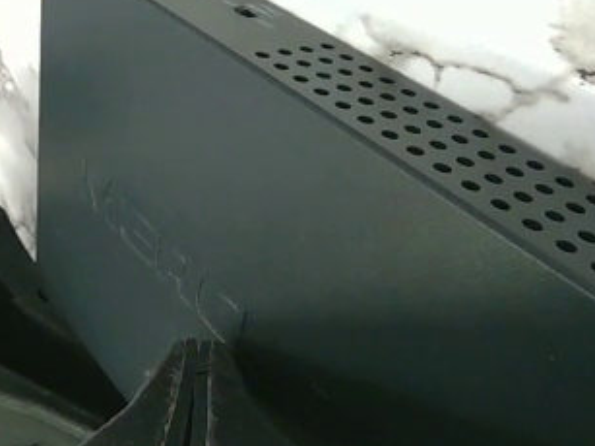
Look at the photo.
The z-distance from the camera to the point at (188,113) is one hundred thirty-eight millimetres.
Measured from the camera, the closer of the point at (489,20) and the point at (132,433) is the point at (132,433).
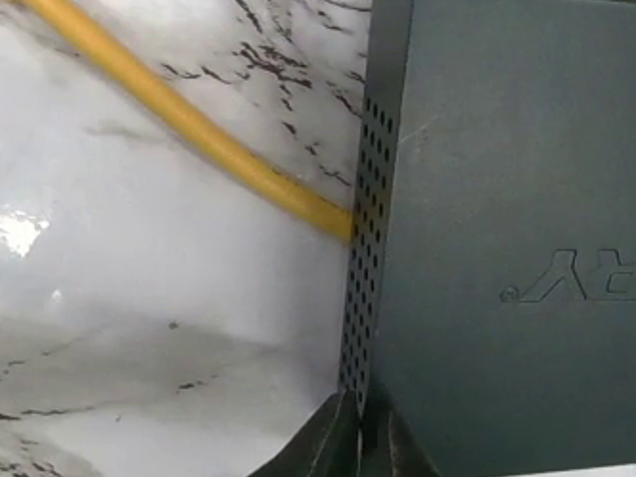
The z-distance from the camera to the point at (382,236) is one hundred thirty-three millimetres.
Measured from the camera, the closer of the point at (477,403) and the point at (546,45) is the point at (546,45).
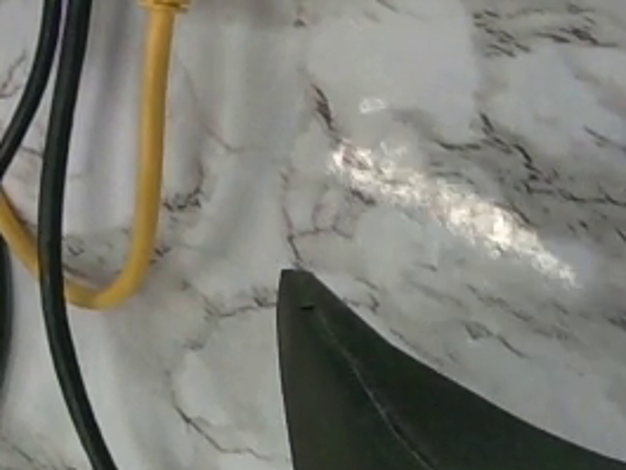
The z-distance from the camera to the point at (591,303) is one hundred eighty-two millimetres.
